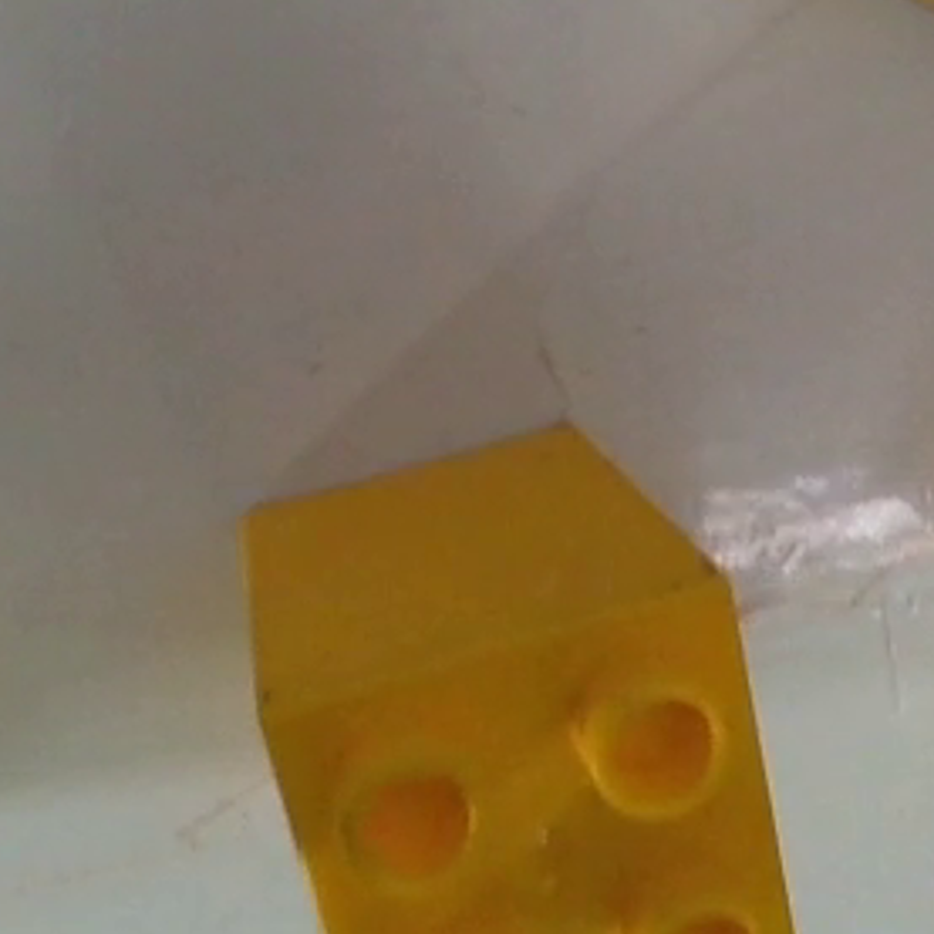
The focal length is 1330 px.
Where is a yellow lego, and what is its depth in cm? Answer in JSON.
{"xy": [497, 655], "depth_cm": 8.3}
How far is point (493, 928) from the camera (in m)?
0.086
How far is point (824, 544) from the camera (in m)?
0.129
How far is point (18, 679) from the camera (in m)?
0.118
